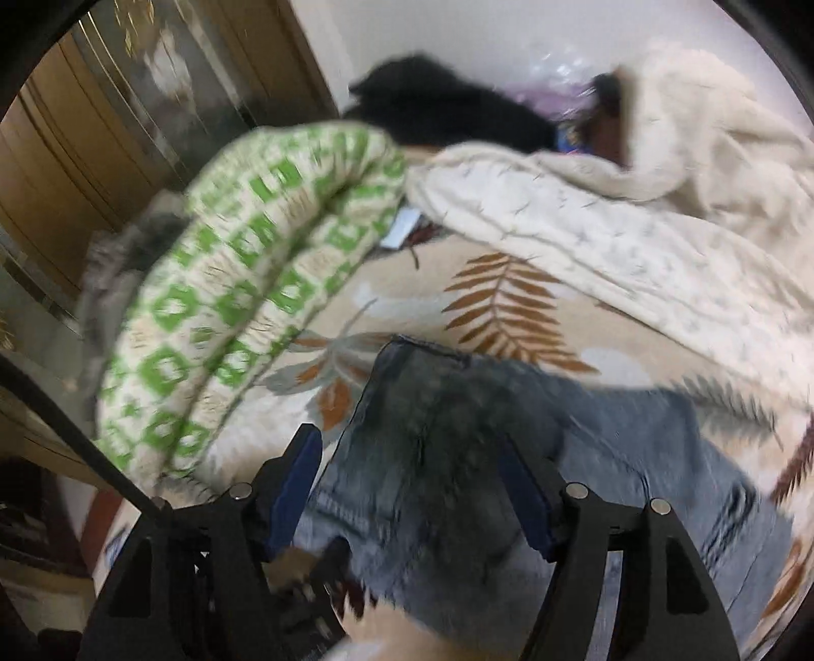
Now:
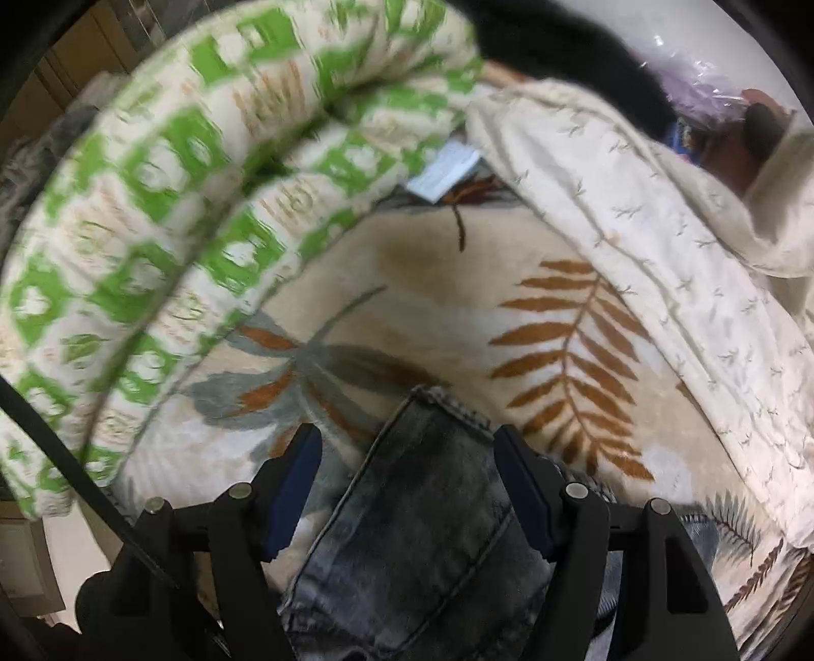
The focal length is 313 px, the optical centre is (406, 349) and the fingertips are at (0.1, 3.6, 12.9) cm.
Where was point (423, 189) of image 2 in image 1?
[390, 243]
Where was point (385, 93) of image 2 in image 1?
[353, 191]
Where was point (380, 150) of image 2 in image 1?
[358, 224]
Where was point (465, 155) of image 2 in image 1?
[411, 215]
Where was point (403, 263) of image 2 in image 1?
[385, 284]
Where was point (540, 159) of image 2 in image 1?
[452, 200]
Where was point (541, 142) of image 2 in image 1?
[449, 190]
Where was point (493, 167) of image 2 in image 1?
[428, 216]
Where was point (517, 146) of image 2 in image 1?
[436, 198]
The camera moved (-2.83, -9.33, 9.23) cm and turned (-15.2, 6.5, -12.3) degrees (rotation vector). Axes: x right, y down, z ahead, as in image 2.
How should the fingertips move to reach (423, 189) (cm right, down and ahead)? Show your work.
Match in image 1: (390, 243)
Lens distortion: too large to triangulate
Estimated depth ~ 17.9 cm
Right of the camera ~ 1.1 cm
Down from the camera ~ -10.1 cm
From the fingertips = (right, down, depth) - fingertips = (1.1, -10.1, 17.9) - (0.1, 3.6, 12.9) = (1.0, -13.7, 5.0) cm
Between the fingers? no
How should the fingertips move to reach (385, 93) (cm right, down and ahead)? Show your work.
Match in image 1: (353, 191)
Lens distortion: too large to triangulate
Estimated depth ~ 14.2 cm
Right of the camera ~ -1.2 cm
Down from the camera ~ -15.5 cm
From the fingertips = (right, down, depth) - fingertips = (-1.2, -15.5, 14.2) - (0.1, 3.6, 12.9) = (-1.3, -19.1, 1.3) cm
Between the fingers? no
